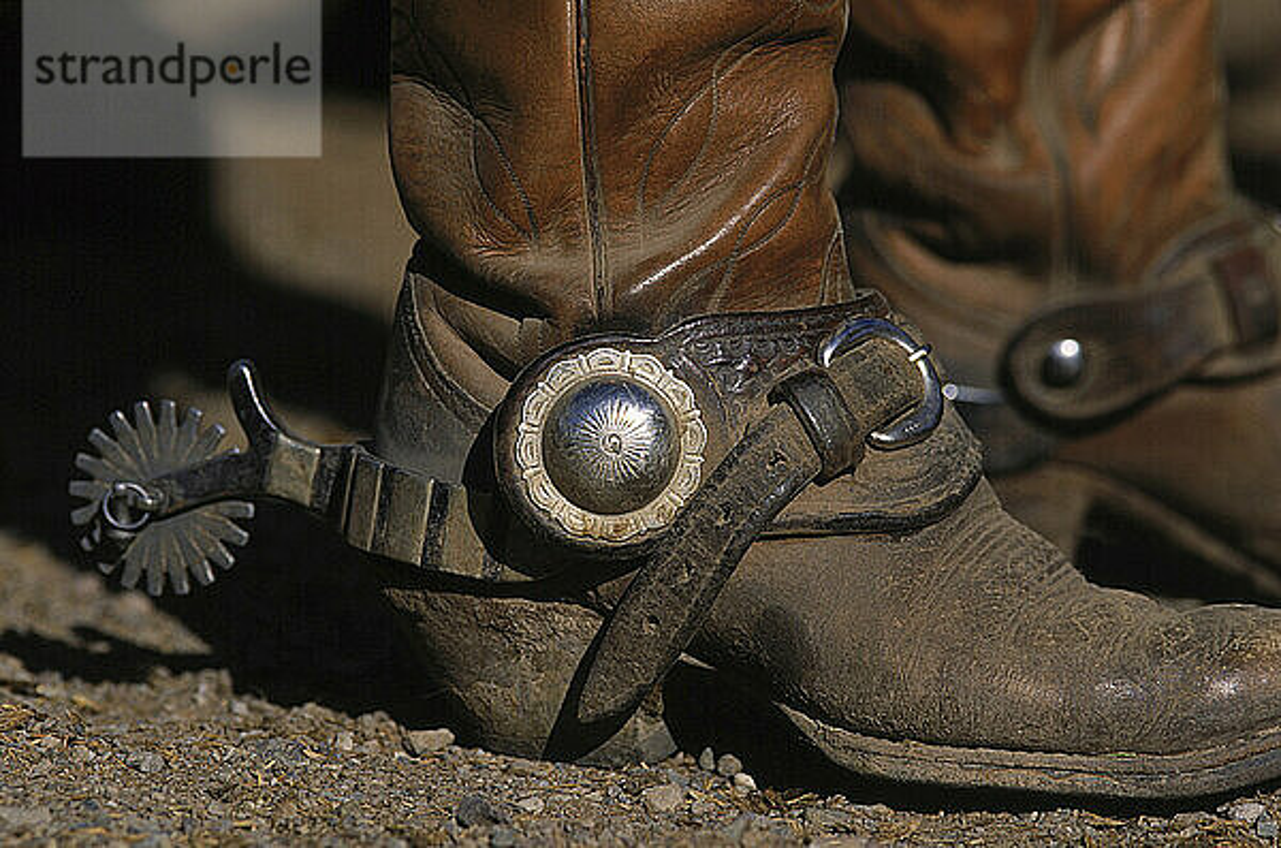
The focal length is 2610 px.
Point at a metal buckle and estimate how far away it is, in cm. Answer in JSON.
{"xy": [914, 355], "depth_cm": 81.4}
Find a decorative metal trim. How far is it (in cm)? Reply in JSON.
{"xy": [566, 385], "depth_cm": 78.2}
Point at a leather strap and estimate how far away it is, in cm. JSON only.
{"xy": [737, 520], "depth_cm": 77.9}
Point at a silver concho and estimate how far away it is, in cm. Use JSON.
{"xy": [611, 445], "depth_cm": 77.5}
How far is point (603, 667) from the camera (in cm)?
80.3
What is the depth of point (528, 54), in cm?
78.6
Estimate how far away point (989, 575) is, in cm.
82.1
